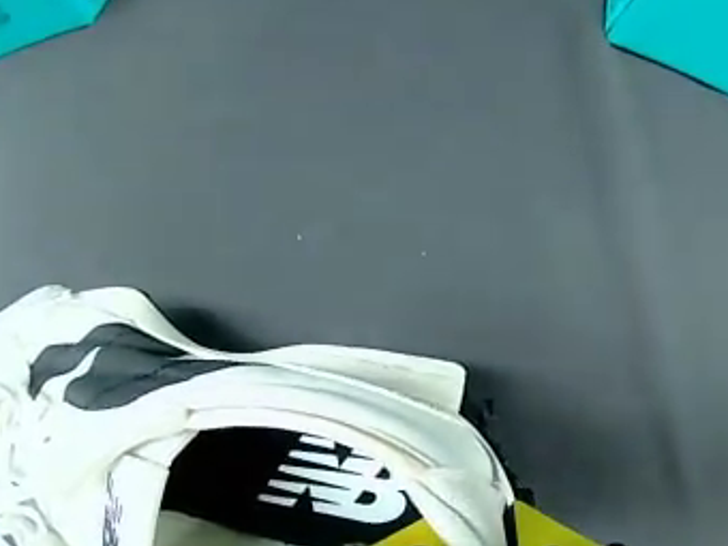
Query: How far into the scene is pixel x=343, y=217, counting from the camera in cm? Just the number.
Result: 23.9
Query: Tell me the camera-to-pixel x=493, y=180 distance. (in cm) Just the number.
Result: 23.2
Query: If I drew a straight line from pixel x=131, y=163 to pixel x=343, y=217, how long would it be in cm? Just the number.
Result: 15.3
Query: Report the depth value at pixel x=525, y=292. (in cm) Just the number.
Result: 22.3
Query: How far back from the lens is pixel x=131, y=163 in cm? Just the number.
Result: 26.2
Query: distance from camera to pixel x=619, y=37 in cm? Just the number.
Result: 22.7
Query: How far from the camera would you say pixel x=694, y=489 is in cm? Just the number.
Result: 19.6
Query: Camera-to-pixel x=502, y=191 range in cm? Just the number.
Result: 23.1
